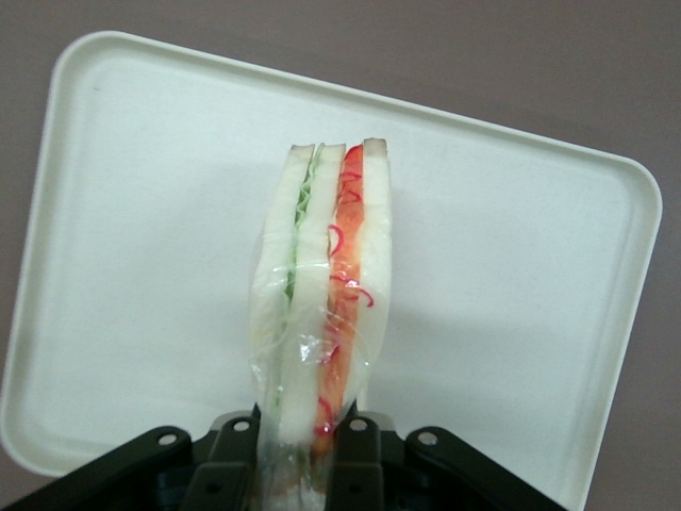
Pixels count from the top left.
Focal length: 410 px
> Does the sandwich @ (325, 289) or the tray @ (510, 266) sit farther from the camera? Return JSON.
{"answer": "tray"}
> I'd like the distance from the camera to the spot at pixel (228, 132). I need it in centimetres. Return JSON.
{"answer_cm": 25.1}
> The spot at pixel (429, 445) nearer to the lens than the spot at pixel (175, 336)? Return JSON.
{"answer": true}
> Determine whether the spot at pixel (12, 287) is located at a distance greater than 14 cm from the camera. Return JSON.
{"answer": true}
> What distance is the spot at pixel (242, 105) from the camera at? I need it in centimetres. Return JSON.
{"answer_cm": 25.0}
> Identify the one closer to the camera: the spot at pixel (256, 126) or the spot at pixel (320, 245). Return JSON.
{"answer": "spot at pixel (320, 245)"}
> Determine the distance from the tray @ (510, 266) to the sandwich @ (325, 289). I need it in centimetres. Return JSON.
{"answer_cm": 18.7}
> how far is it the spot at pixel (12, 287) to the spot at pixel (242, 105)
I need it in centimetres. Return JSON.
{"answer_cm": 17.9}
